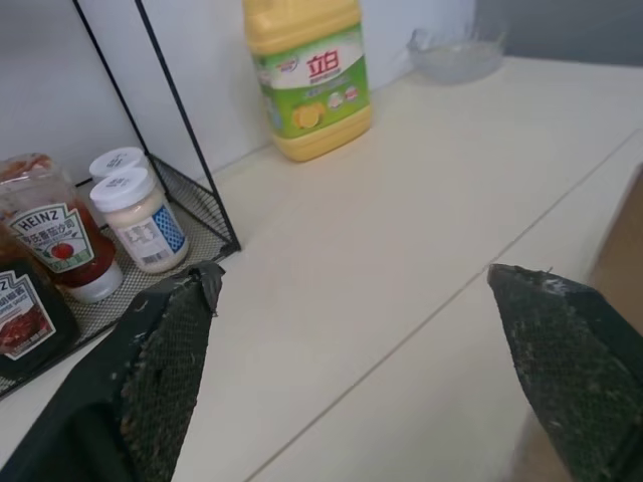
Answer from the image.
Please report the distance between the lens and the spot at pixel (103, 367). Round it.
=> 6 cm.
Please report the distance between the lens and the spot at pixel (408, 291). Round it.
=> 32 cm.
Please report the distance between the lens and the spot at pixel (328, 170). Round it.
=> 50 cm.
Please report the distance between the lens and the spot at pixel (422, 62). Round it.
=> 64 cm.
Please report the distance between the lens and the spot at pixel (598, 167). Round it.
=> 40 cm.
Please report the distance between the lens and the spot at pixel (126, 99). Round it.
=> 46 cm.
